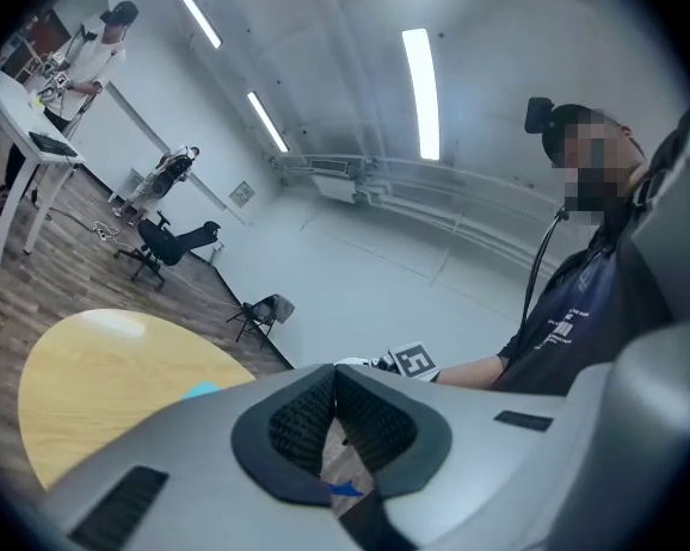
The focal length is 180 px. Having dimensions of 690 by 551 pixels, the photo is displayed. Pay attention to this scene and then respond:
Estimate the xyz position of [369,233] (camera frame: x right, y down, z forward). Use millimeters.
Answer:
(457, -788, 3280)

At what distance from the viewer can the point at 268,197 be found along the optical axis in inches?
191.19

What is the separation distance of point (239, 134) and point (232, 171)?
3.152ft

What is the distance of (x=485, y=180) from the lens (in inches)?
84.40

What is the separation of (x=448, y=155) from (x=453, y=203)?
787 mm

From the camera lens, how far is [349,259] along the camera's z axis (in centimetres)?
317.2

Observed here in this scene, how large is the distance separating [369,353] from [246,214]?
4.796 m

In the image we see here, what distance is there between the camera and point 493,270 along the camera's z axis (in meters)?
2.276

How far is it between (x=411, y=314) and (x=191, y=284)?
3.643m

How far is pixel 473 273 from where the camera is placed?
236.8 centimetres

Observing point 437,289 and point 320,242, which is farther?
point 320,242

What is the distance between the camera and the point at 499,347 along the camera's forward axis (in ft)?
6.091

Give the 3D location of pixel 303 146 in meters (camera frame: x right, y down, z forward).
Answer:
(-0.931, -2.989, 3.535)

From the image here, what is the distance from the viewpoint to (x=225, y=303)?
304.9cm

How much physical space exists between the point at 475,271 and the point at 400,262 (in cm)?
115.9

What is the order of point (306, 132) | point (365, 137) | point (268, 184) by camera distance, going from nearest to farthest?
1. point (365, 137)
2. point (306, 132)
3. point (268, 184)

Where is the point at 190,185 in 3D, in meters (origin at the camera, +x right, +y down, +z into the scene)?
(-3.575, -2.077, 3.090)

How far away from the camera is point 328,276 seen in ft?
10.323

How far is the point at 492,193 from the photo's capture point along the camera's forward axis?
7.211 ft

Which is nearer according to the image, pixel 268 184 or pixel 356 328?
pixel 356 328

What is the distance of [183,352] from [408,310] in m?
2.505

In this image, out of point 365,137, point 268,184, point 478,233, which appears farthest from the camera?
point 268,184

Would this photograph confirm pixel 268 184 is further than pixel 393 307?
Yes
